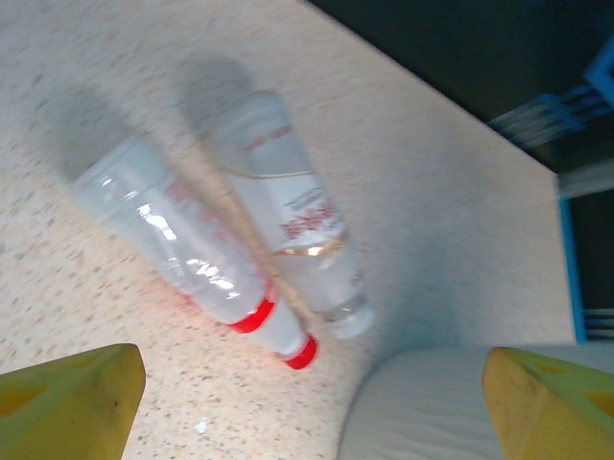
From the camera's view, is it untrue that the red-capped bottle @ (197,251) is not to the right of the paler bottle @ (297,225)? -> no
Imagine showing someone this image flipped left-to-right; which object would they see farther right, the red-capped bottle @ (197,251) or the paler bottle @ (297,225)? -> the red-capped bottle
